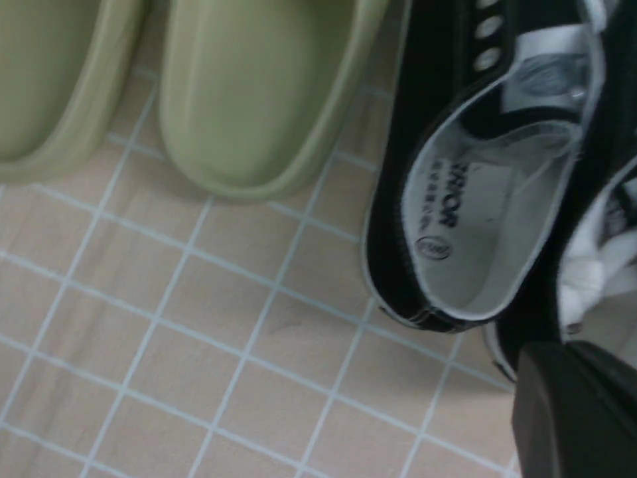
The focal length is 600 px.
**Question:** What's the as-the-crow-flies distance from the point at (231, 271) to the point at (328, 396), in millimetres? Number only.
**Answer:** 80

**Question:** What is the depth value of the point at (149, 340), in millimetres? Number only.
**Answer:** 302

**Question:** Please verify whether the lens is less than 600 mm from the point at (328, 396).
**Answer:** Yes

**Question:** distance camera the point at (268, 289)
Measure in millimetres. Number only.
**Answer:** 308

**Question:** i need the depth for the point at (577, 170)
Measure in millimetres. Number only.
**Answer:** 253

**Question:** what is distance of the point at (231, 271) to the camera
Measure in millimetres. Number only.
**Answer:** 307

